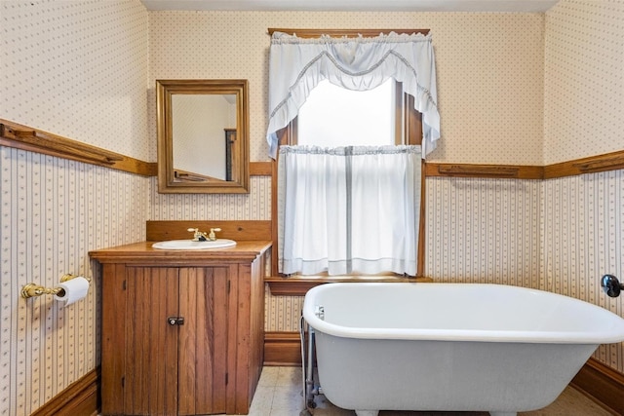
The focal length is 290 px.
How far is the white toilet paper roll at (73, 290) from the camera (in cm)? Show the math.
Opposite edges: (53, 295), (87, 295)
Physical size ~ 13.2 cm
Apparent size = 87 - 53 = 34 px
Depth = focal length * physical size / apparent size = 290 * 13.2 / 34 = 112.6 cm
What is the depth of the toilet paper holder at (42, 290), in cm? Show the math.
Opposite edges: (22, 297), (90, 279)
Physical size ~ 26.7 cm
Apparent size = sqrt((90 - 22)**2 + (297 - 279)**2) = 70 px
Depth = focal length * physical size / apparent size = 290 * 26.7 / 70 = 110.6 cm
